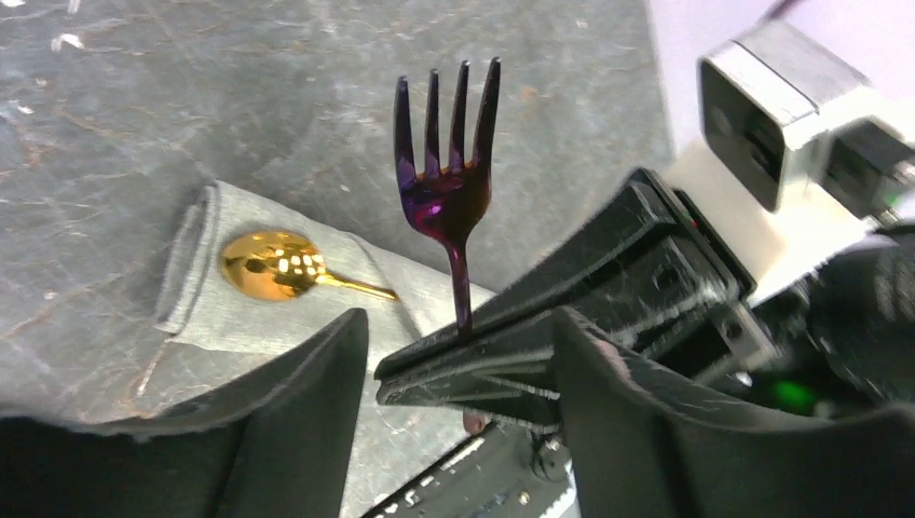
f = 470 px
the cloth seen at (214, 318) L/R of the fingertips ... Left
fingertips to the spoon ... 15.2 cm
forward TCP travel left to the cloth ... 5.5 cm
